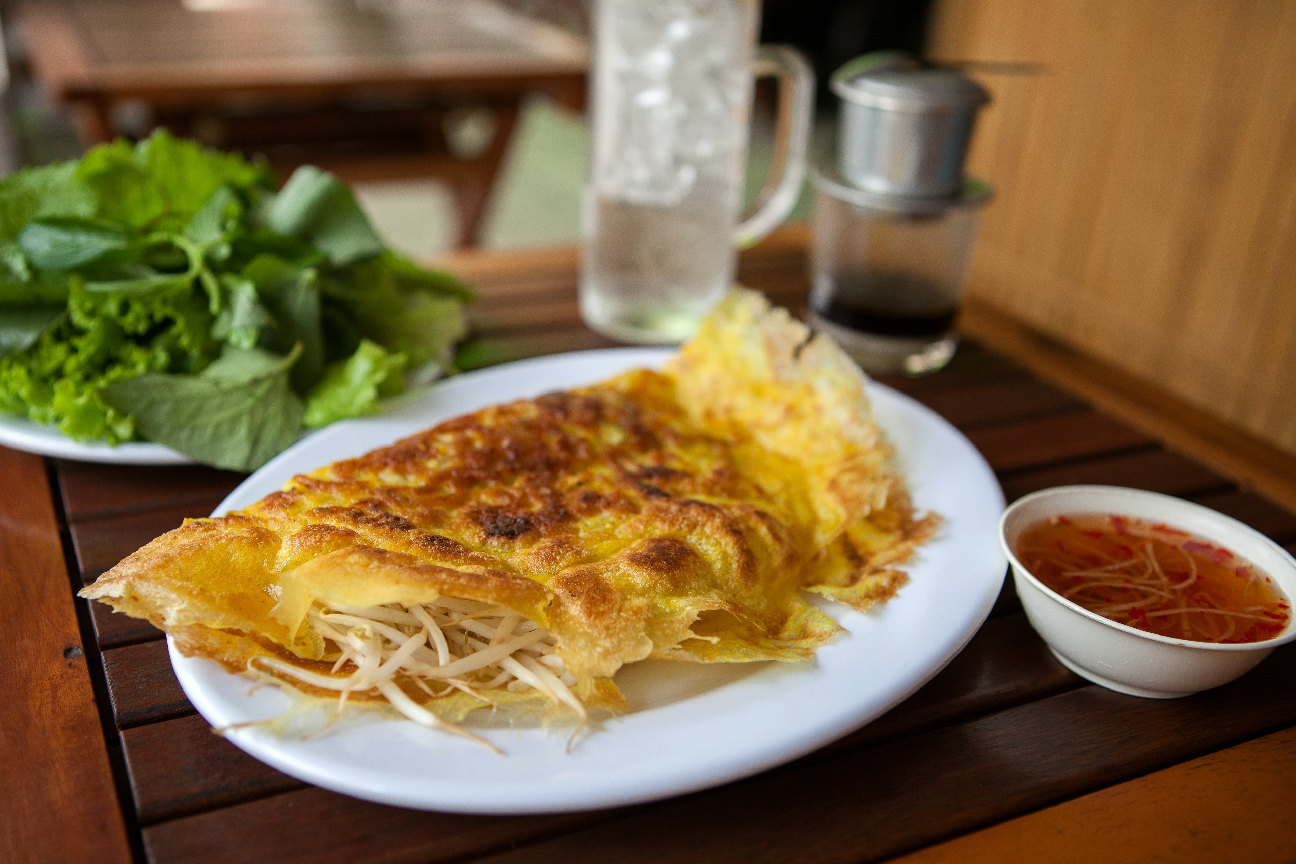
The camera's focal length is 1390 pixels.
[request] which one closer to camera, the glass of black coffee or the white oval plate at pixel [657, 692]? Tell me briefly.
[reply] Pretty sure it's the white oval plate.
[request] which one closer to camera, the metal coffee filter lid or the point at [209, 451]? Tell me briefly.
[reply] Pretty sure it's the point at [209, 451].
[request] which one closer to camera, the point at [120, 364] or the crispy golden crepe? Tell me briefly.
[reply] Pretty sure it's the crispy golden crepe.
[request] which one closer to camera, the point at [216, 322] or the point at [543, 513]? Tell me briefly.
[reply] Pretty sure it's the point at [543, 513].
